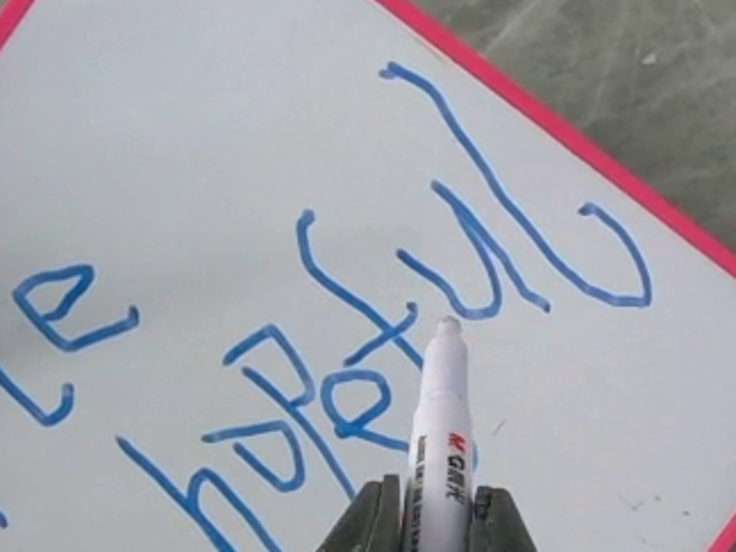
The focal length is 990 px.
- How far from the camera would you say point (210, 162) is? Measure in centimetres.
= 31.1
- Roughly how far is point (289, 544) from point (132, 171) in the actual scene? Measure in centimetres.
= 12.4
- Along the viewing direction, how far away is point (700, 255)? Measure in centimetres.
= 30.6
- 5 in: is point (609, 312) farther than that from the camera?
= yes
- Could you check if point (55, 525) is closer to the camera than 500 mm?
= yes
